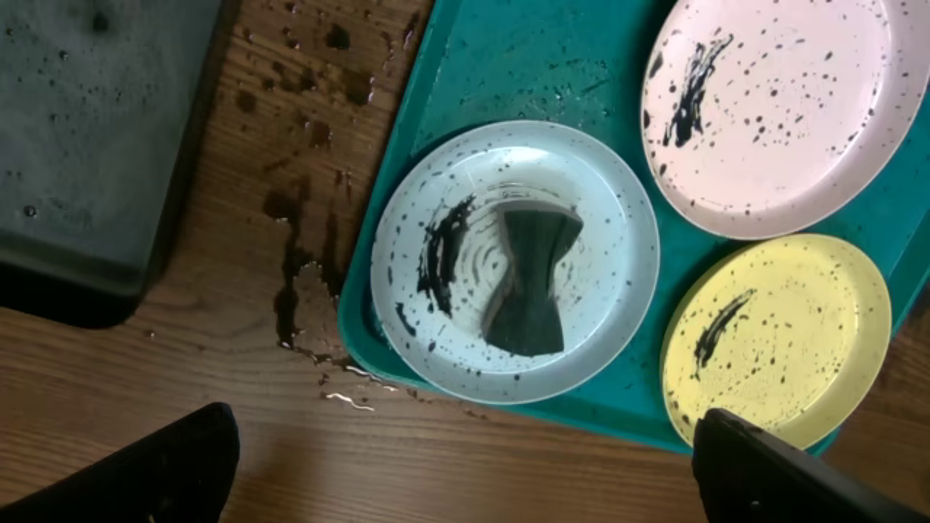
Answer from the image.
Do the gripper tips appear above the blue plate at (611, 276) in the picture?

No.

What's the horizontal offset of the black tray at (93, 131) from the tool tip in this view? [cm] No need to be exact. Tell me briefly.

Probably 20 centimeters to the left.

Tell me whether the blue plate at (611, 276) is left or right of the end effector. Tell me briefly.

Right, I think.

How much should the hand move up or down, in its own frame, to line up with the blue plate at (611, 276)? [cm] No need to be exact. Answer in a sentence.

Shift 8 centimeters down.

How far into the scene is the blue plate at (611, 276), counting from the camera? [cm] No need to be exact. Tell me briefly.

Looks like 33 centimeters.

